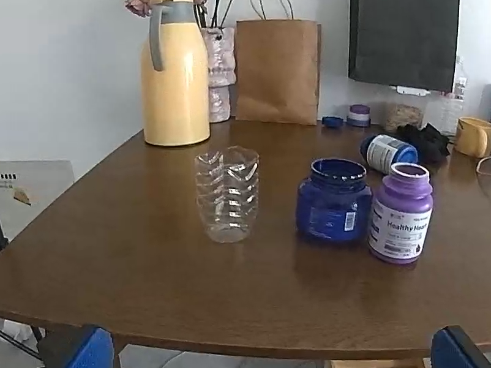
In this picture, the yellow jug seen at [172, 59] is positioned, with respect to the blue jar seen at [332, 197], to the left.
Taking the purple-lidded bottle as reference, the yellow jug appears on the left side in the photo.
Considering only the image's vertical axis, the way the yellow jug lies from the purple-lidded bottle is up.
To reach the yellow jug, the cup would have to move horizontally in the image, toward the left.
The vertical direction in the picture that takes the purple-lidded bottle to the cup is up.
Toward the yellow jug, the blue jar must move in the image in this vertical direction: up.
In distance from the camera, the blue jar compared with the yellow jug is closer.
